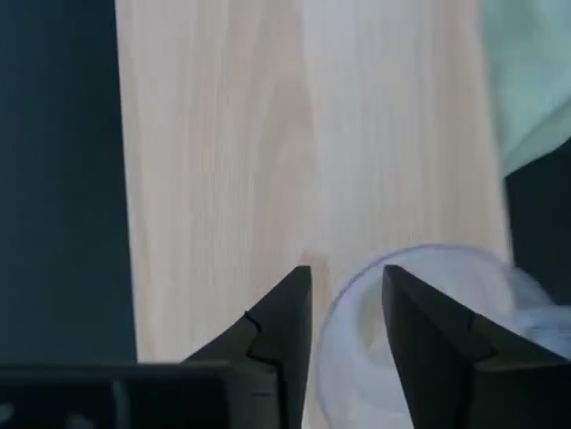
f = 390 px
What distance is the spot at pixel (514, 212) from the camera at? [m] 0.23 m
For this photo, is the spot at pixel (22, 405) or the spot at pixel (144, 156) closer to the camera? the spot at pixel (22, 405)
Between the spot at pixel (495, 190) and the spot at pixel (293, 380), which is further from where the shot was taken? the spot at pixel (495, 190)
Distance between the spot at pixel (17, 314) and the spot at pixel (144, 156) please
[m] 0.15 m
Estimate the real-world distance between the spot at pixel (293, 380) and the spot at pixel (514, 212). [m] 0.22 m
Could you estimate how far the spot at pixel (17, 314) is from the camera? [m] 0.27 m
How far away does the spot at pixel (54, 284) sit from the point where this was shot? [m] 0.27 m
